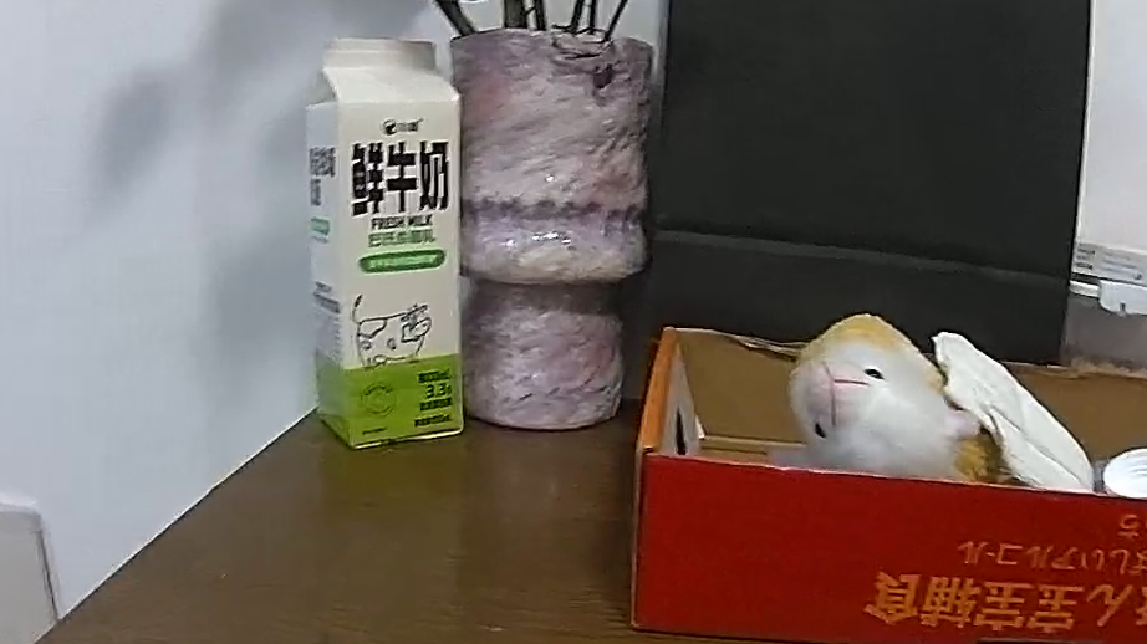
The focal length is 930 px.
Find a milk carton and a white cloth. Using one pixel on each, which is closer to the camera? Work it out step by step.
Milk carton: pixel (385, 116), depth: about 47.5 cm
White cloth: pixel (1034, 441), depth: about 37.9 cm
Compare the depths: 37.9 < 47.5
Closer: white cloth
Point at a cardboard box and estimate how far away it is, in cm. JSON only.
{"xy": [750, 542], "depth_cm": 32.6}
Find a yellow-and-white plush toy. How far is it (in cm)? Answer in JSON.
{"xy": [875, 408], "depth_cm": 31.1}
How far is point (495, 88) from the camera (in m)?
0.50
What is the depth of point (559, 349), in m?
0.56
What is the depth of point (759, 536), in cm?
32.4
